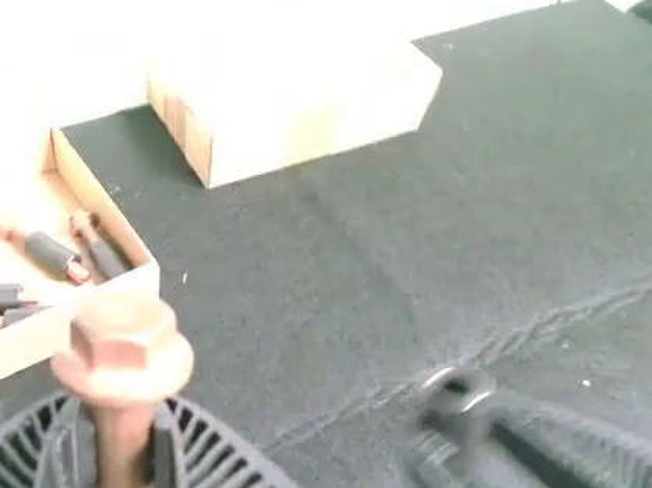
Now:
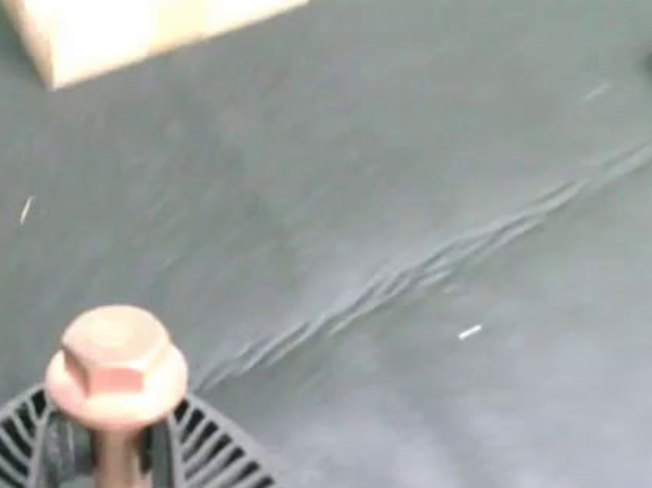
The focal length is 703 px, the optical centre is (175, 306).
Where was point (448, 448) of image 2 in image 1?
hidden
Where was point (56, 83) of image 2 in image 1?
[212, 182]
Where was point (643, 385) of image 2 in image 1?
out of view
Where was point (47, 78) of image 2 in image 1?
[205, 178]
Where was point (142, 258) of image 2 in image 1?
[282, 313]
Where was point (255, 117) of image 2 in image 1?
[374, 211]
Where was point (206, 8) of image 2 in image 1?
[331, 130]
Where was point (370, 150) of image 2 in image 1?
[478, 237]
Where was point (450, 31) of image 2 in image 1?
[541, 150]
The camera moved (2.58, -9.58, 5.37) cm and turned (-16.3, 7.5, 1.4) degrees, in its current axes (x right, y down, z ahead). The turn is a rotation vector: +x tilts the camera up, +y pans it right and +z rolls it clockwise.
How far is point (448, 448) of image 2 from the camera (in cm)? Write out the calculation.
In image 1: hidden, so can't triangulate
Depth by eye ≈ 36.3 cm
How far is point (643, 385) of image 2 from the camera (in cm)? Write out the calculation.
In image 1: out of view, so can't triangulate
Depth by eye ≈ 38.7 cm
